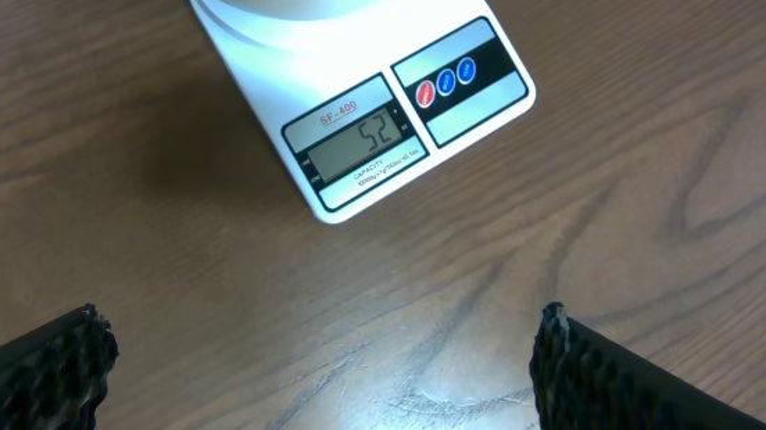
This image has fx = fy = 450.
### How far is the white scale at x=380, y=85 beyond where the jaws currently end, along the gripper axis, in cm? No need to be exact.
Approximately 18 cm

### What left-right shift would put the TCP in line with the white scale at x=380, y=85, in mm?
31 mm to the right

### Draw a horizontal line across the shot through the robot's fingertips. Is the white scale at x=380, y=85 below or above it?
Above

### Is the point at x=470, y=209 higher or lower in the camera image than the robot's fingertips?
Higher

